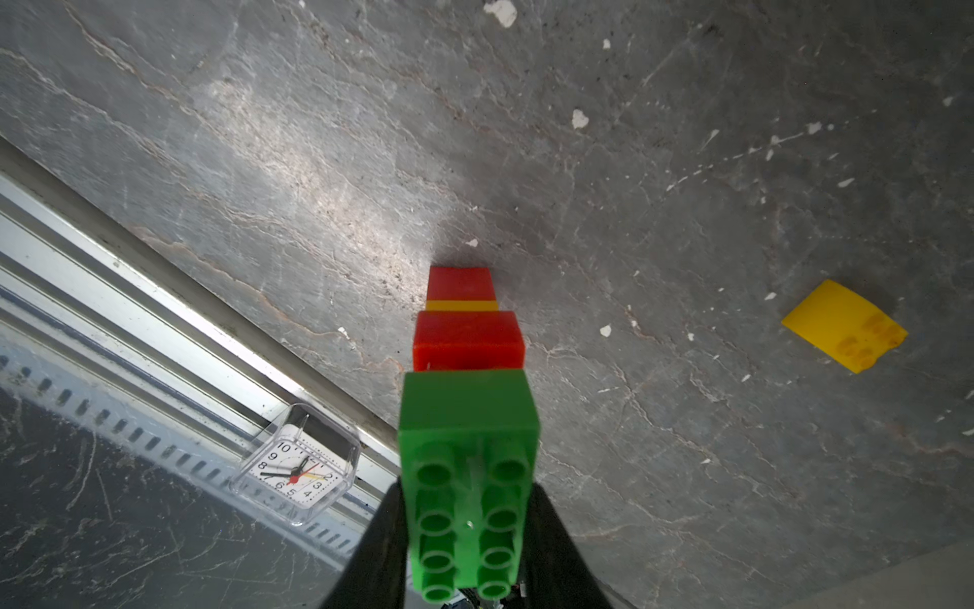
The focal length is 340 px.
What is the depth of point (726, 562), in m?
0.345
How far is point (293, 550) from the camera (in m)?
0.298
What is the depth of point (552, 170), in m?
0.164
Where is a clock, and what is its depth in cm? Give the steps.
Position in the image: (296, 474)
Edges: (263, 443), (341, 495)
Size in the image = √((341 − 263)² + (495 − 443)²) = 94 px
Real size ≈ 5.7 cm
Distance = focal length × real size / size in the image = 340 × 5.7 / 94 = 20.6 cm
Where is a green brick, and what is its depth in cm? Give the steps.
Position in the image: (468, 417)
Edges: (402, 488), (530, 485)
Size in the image = √((530 − 402)² + (488 − 485)²) = 128 px
Real size ≈ 3.0 cm
Distance = focal length × real size / size in the image = 340 × 3.0 / 128 = 8.0 cm
